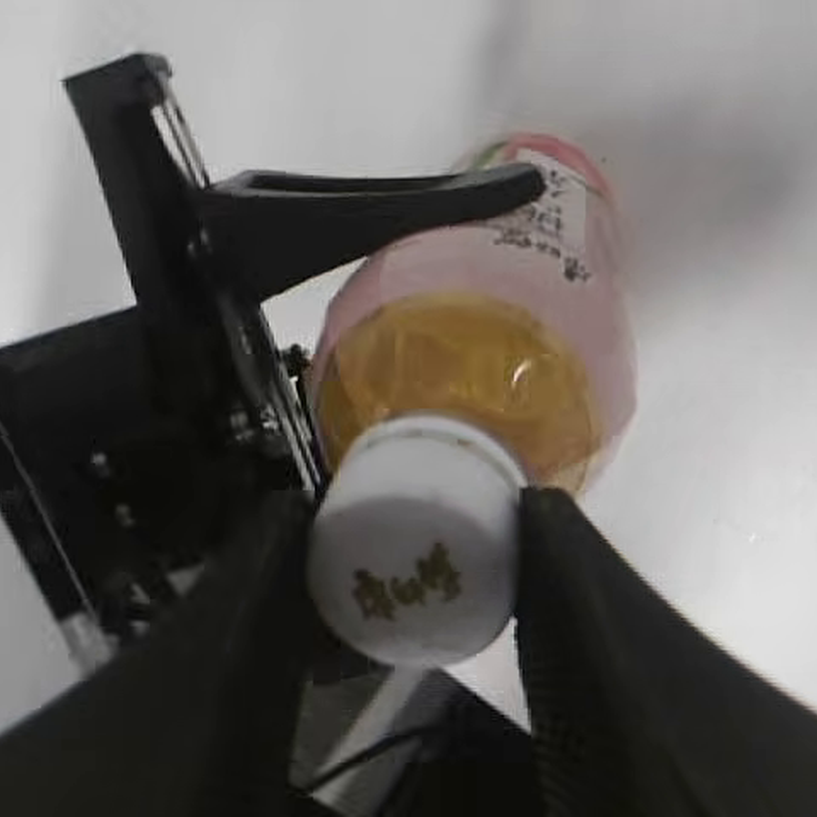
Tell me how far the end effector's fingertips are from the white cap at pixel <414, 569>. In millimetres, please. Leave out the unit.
6
